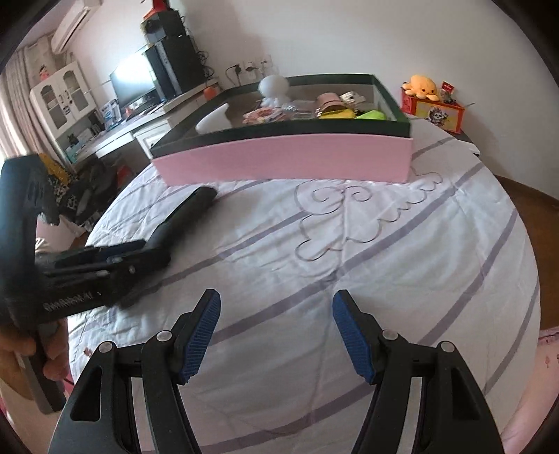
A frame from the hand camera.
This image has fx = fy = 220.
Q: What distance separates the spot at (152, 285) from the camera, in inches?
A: 6 in
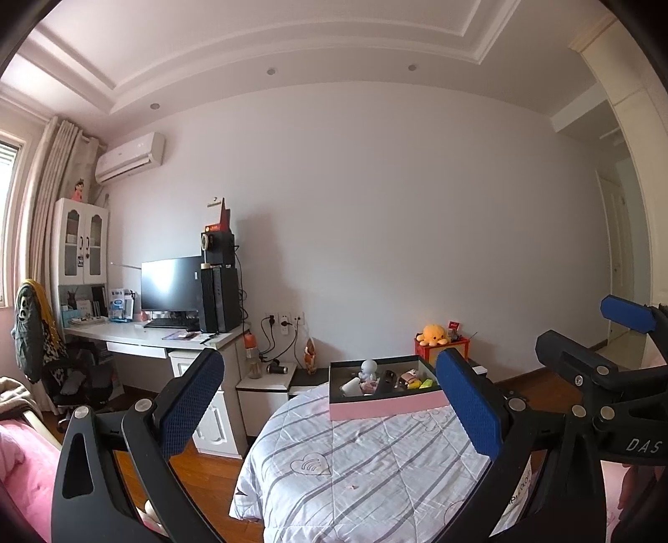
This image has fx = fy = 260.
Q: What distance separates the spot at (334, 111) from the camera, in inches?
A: 66 in
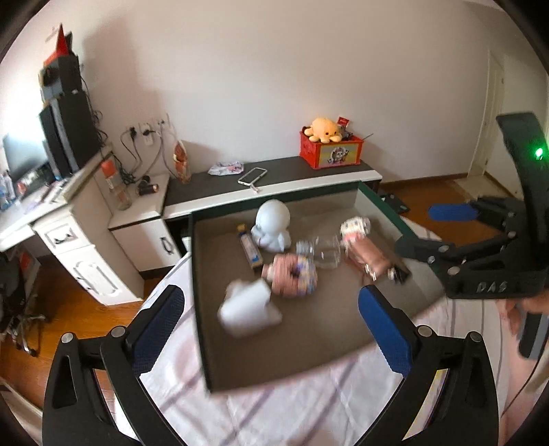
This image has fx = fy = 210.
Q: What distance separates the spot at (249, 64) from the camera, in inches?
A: 33 in
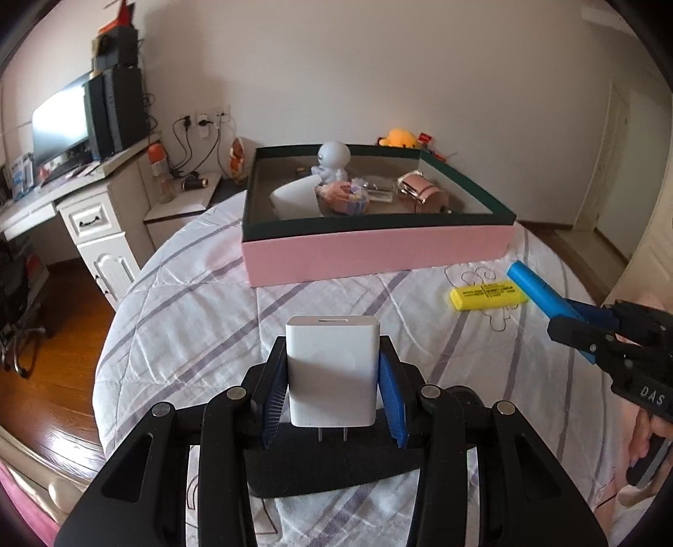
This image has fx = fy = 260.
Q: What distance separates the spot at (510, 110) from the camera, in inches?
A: 45 in
